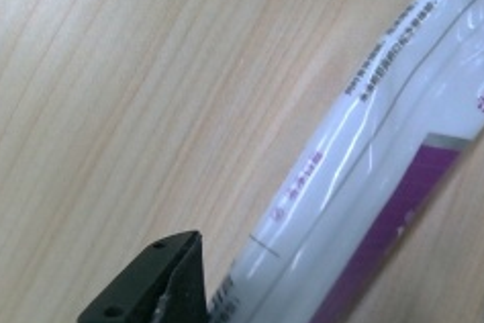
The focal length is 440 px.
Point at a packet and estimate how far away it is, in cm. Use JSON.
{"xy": [448, 60], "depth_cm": 13.0}
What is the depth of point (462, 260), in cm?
12.9
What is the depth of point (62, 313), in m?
0.145
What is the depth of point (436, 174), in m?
0.130
